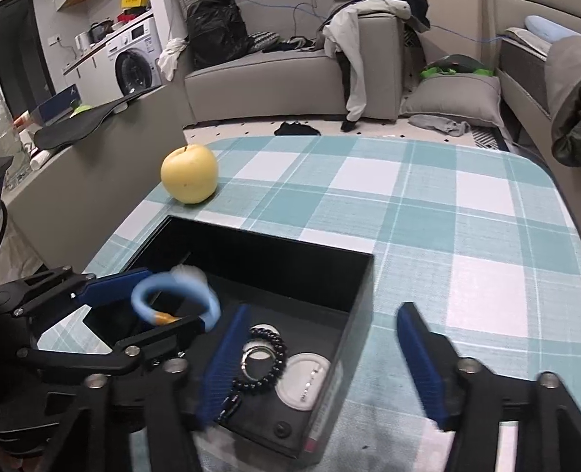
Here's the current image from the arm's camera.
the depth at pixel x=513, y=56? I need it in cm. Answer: 85.3cm
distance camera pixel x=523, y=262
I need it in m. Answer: 0.207m
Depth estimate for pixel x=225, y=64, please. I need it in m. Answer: 1.339m
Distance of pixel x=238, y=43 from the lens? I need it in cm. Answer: 133.2cm
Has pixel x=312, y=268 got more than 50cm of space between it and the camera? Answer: no
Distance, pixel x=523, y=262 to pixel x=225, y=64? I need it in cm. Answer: 157.6cm
